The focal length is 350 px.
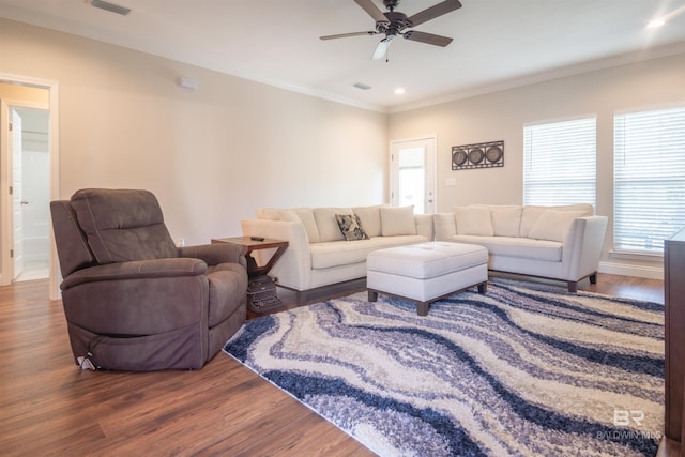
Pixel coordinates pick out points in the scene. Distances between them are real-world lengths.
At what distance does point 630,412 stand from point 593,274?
289 centimetres

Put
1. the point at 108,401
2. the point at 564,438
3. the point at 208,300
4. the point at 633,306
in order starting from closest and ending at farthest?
the point at 564,438 → the point at 108,401 → the point at 208,300 → the point at 633,306

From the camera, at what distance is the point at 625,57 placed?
4.28 meters

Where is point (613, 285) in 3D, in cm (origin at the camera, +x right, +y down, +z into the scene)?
(297, 62, 388)

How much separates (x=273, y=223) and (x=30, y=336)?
197 cm

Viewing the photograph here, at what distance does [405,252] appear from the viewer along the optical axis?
3.11 m

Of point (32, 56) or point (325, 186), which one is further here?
point (325, 186)

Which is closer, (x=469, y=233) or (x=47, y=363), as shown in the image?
(x=47, y=363)

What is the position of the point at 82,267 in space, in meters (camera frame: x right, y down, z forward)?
(-1.51, 0.22, 2.06)

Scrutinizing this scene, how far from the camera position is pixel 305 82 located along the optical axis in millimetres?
5262

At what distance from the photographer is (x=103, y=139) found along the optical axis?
11.9ft

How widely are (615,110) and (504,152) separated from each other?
4.55ft

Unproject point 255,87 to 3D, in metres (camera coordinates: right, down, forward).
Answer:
(-1.20, -1.94, 4.86)

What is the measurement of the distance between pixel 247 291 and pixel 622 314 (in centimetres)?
307

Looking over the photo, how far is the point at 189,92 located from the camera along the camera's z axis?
424cm

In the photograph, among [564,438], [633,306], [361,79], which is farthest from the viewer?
[361,79]

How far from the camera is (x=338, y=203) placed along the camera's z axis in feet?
20.0

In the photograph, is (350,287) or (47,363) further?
(350,287)

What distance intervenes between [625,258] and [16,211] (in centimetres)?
747

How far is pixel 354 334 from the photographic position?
2469 mm

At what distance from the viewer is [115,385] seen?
1.84m

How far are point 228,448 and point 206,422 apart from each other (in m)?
0.23

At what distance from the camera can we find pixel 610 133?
14.6 ft
